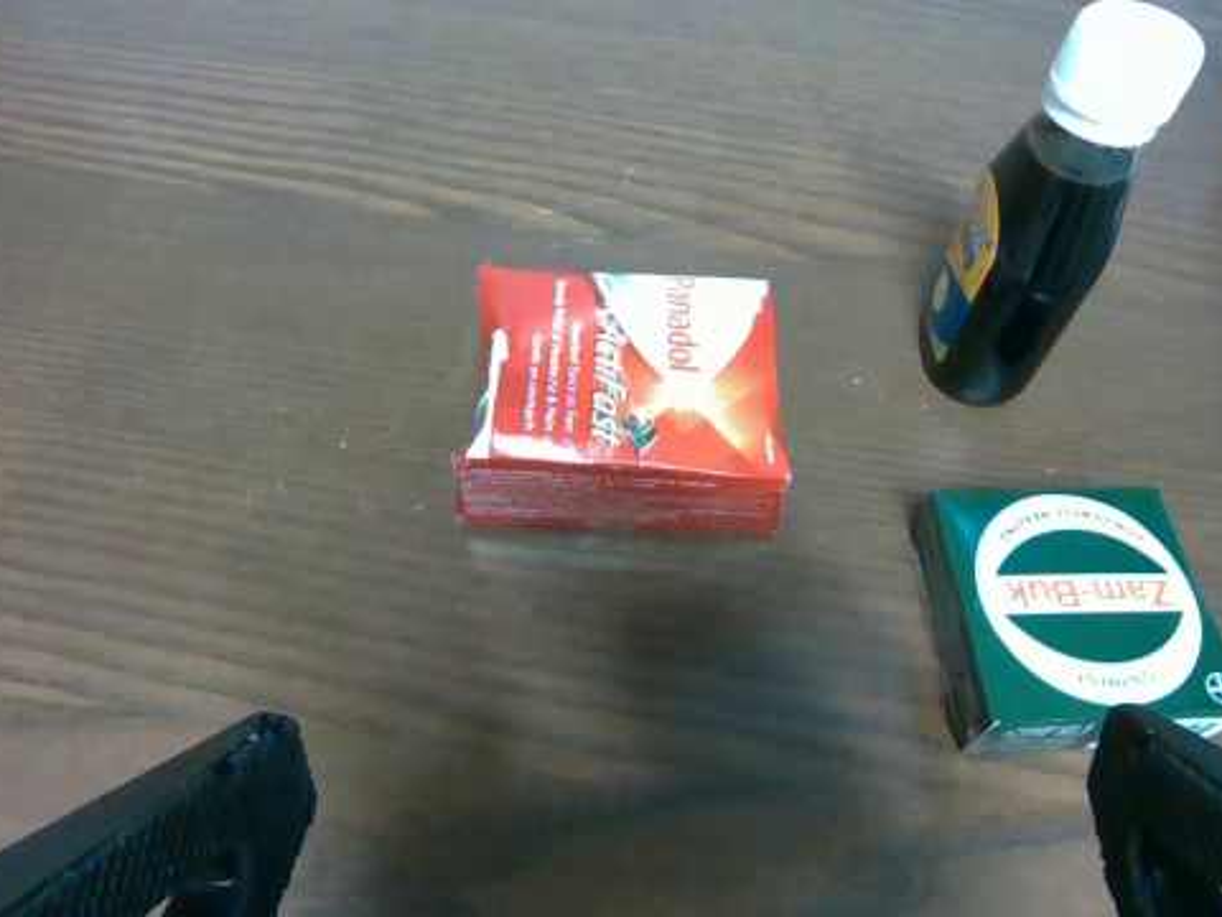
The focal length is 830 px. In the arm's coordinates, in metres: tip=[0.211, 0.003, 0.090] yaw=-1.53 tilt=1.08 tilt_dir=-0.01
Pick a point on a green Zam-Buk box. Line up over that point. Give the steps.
Green Zam-Buk box: at (1073, 622)
Going straight down, the gripper lands at: (628, 893)
Gap right in the picture ≈ 0.103 m
Gap up in the picture ≈ 0.056 m
Picture right, in the arm's axes = (cos(yaw), sin(yaw)) = (cos(-1.53), sin(-1.53)) = (0.041, -0.999)
Picture up, in the arm's axes = (-sin(yaw), cos(yaw)) = (0.999, 0.041)
Move = gap right · picture right + gap up · picture up = 0.103 · (0.041, -0.999) + 0.056 · (0.999, 0.041) = (0.060, -0.101) m
Goal = tip + move = (0.211, 0.003) + (0.060, -0.101) = (0.271, -0.098) m
Distance to move = √(0.060² + (-0.101)²) = 0.117 m
Lined up before moving (within 0.02 m)? 0.117 ≥ 0.02, so no
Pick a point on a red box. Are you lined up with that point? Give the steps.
Red box: at (627, 441)
Going straight down, the gripper lands at: (628, 893)
Gap right in the picture ≈ -0.006 m
Gap up in the picture ≈ 0.097 m
Picture right, in the arm's axes = (cos(yaw), sin(yaw)) = (cos(-1.53), sin(-1.53)) = (0.041, -0.999)
Picture up, in the arm's axes = (-sin(yaw), cos(yaw)) = (0.999, 0.041)
Move = gap right · picture right + gap up · picture up = -0.006 · (0.041, -0.999) + 0.097 · (0.999, 0.041) = (0.097, 0.010) m
Goal = tip + move = (0.211, 0.003) + (0.097, 0.010) = (0.308, 0.013) m
Distance to move = √(0.097² + 0.010²) = 0.098 m
Lined up (within 0.02 m)? 0.098 ≥ 0.02, so no
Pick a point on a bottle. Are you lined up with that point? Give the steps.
Bottle: at (1027, 253)
Going straight down, the gripper lands at: (628, 893)
Gap right in the picture ≈ 0.098 m
Gap up in the picture ≈ 0.147 m
Picture right, in the arm's axes = (cos(yaw), sin(yaw)) = (cos(-1.53), sin(-1.53)) = (0.041, -0.999)
Picture up, in the arm's axes = (-sin(yaw), cos(yaw)) = (0.999, 0.041)
Move = gap right · picture right + gap up · picture up = 0.098 · (0.041, -0.999) + 0.147 · (0.999, 0.041) = (0.151, -0.092) m
Goal = tip + move = (0.211, 0.003) + (0.151, -0.092) = (0.362, -0.089) m
Distance to move = √(0.151² + (-0.092)²) = 0.177 m
Lined up (within 0.02 m)? 0.177 ≥ 0.02, so no
